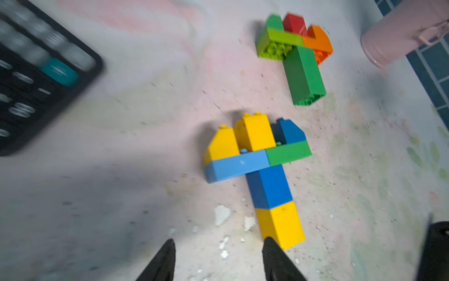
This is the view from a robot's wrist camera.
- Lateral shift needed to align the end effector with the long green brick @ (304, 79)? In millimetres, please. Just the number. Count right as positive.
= 122
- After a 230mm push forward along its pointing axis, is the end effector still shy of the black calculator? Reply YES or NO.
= NO
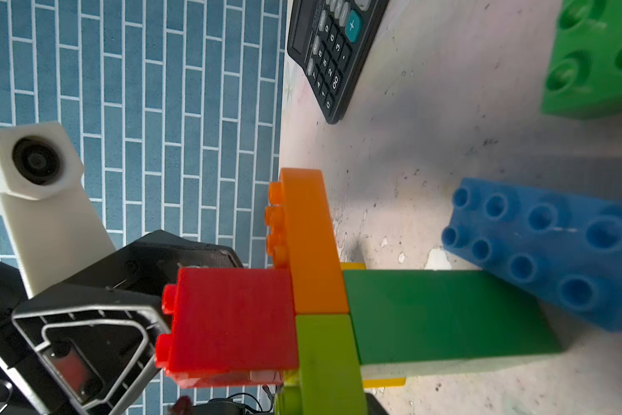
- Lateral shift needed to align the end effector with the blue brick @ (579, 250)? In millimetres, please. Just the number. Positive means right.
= 88
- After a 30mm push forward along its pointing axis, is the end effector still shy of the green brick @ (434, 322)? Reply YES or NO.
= NO
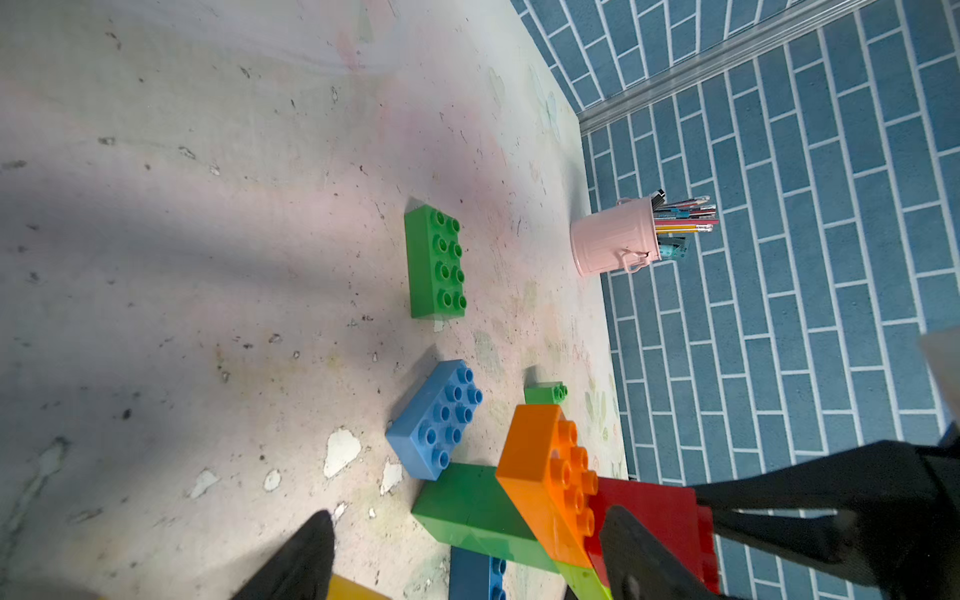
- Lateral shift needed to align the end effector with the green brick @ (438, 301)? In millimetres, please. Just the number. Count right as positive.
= -19
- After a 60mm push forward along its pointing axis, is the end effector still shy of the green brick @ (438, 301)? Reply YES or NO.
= YES
